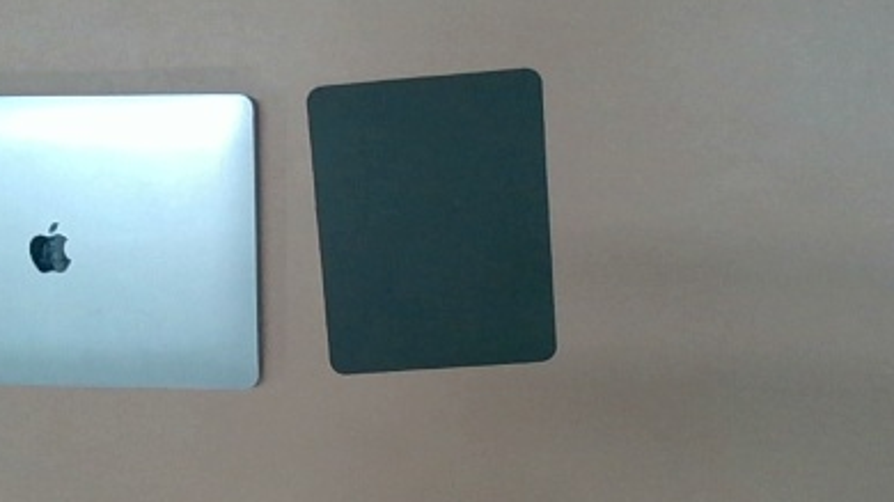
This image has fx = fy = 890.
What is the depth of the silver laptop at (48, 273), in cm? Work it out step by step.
Real size ≈ 21.0 cm
Opposite edges: (47, 98), (49, 384)
Size in the image = √((49 − 47)² + (384 − 98)²) = 286 px
Distance = focal length × real size ÷ size in the image = 890 × 21.0 ÷ 286 = 65.3 cm
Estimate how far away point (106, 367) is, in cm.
65.5
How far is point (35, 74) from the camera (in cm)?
63.4
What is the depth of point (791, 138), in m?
0.615
